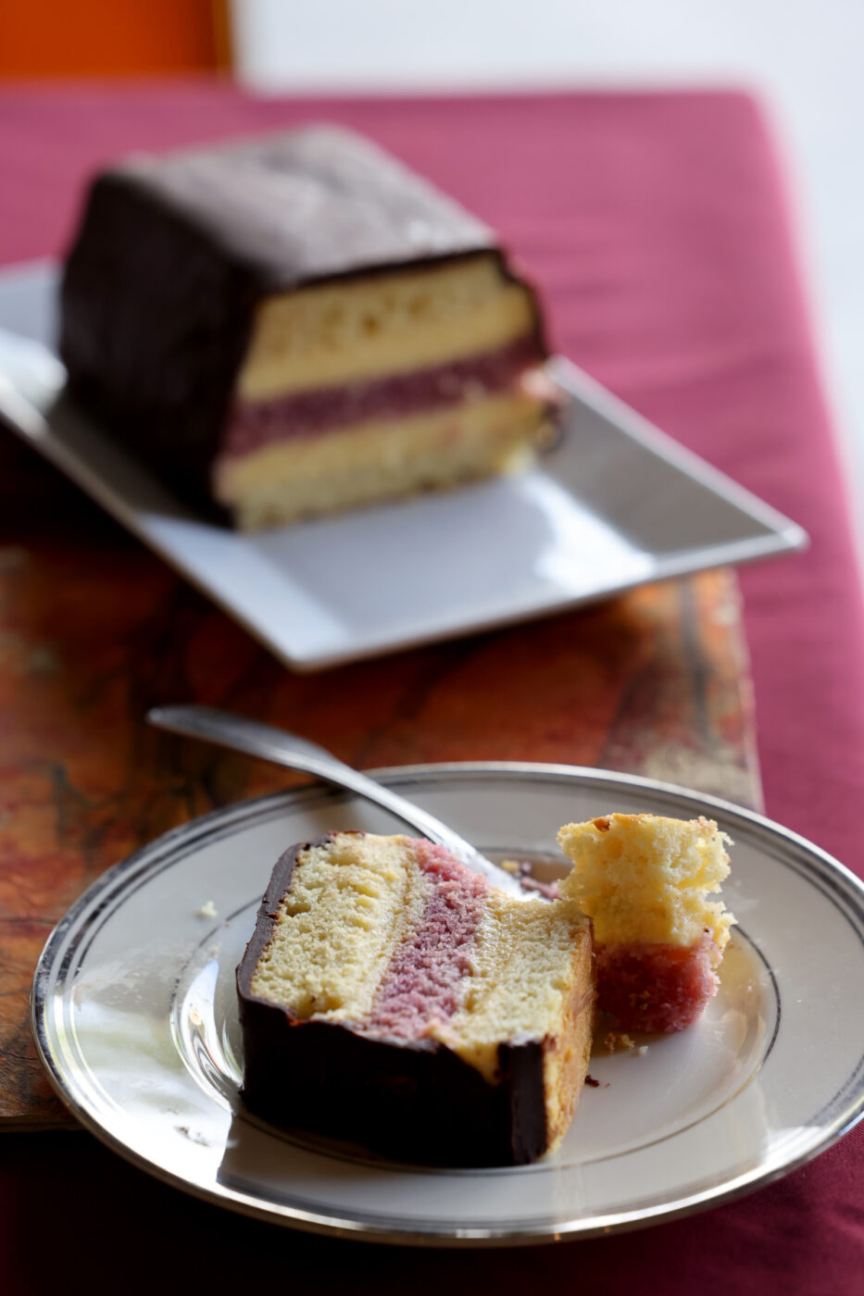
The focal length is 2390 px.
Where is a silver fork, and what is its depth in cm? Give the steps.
Location: (323, 770)
Endpoints: (155, 708), (526, 897)
Apparent span = √((526 - 155)² + (897 - 708)²) = 416 px
Physical span ≈ 10.5 cm
Depth = focal length × physical span / apparent span = 2390 × 10.5 / 416 = 60.3 cm
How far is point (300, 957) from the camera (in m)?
0.506
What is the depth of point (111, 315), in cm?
76.6
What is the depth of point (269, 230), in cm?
72.8
